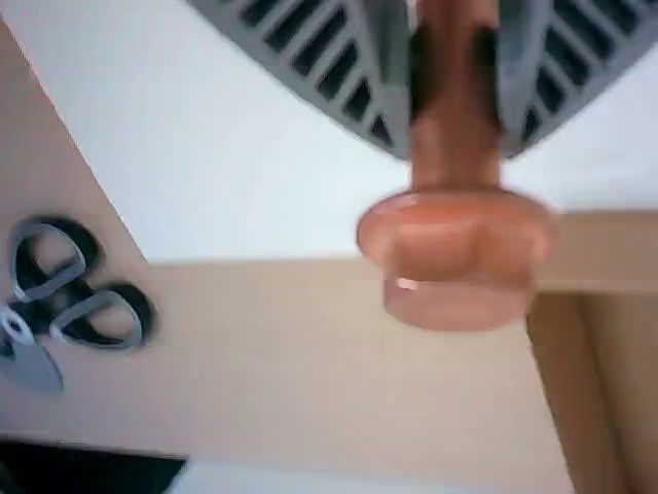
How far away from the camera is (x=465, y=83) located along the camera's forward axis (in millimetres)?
82

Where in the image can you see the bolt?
[452, 258]

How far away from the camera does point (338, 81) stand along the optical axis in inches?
2.88

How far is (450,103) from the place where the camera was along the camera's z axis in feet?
0.266

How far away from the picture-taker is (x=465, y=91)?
81 mm
